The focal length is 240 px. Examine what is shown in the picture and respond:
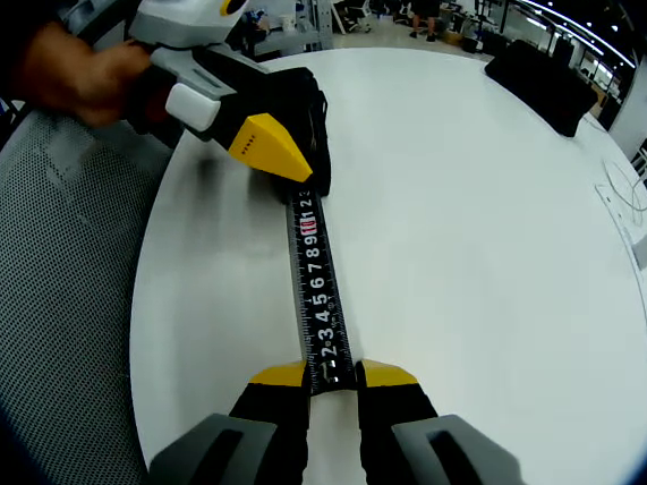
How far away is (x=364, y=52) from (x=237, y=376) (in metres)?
0.544

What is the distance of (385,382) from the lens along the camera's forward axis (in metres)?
0.081

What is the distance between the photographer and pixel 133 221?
201 mm

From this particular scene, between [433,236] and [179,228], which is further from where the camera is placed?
[179,228]

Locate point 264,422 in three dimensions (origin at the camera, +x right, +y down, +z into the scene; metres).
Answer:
(-0.019, 0.057, 0.059)

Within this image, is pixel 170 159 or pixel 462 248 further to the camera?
pixel 170 159

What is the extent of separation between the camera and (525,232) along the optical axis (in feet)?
0.494

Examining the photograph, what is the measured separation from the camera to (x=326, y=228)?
0.168 m

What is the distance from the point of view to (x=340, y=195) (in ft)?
0.597

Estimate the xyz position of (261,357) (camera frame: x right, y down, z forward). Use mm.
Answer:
(-37, 68, 128)

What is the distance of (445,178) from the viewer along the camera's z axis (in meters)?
0.183

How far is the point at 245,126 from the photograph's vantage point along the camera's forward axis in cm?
11.7

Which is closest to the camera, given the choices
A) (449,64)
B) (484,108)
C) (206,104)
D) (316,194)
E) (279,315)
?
(206,104)

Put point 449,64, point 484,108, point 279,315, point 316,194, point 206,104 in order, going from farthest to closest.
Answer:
point 449,64 → point 484,108 → point 316,194 → point 279,315 → point 206,104

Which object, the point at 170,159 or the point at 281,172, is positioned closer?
the point at 281,172

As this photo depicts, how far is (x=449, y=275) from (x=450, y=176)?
95mm

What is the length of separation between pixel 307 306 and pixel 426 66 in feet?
1.514

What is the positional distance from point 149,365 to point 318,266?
0.488ft

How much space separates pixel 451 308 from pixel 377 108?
22.9 cm

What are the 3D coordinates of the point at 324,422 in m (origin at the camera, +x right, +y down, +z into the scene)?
(0.000, 0.100, 0.107)

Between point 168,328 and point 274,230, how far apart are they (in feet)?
0.357

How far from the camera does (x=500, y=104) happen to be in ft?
0.854

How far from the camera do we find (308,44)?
0.730 metres
